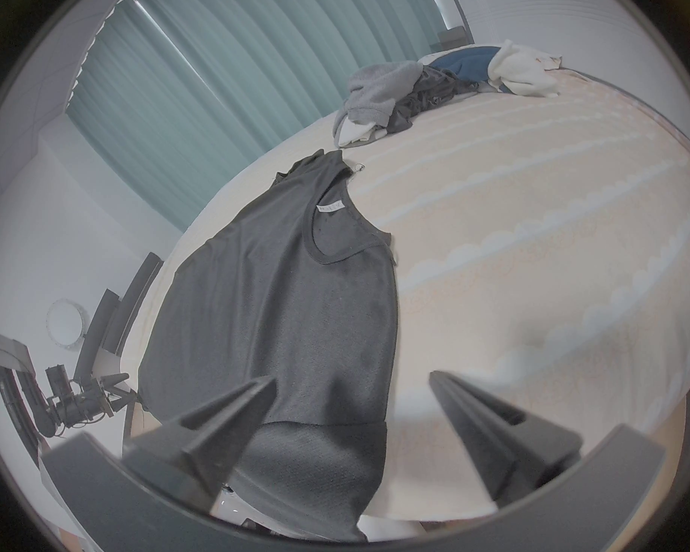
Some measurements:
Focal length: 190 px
Let me know whether point 390,102 is farther from the camera than 50 centimeters.
Options: Yes | No
No
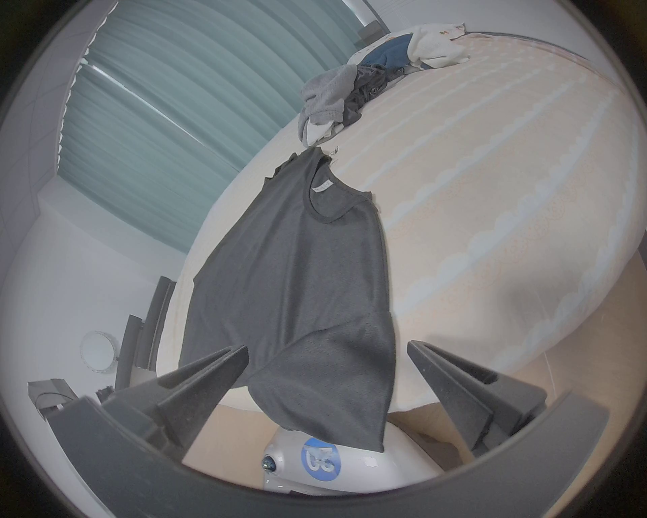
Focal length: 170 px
Let me know whether point 203,316 is farther from the camera than 20 centimeters.
Options: Yes | No
Yes
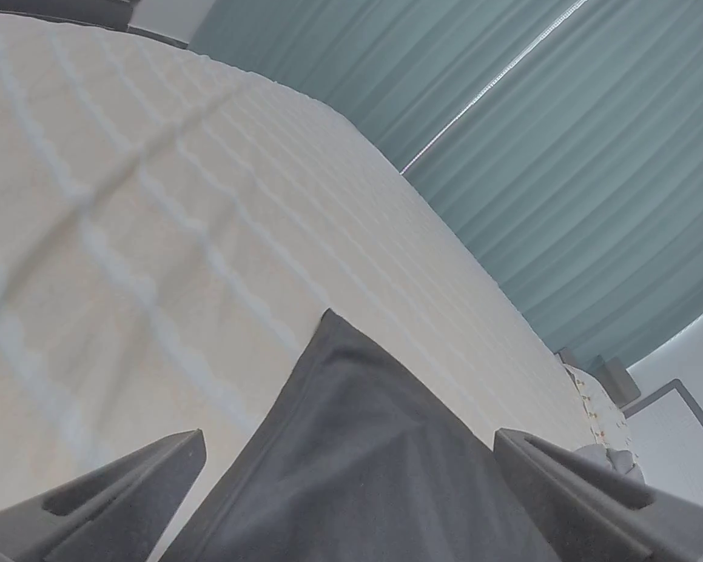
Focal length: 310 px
Let me know whether point 59,362 is farther from the camera than 20 centimeters.
Options: Yes | No
No
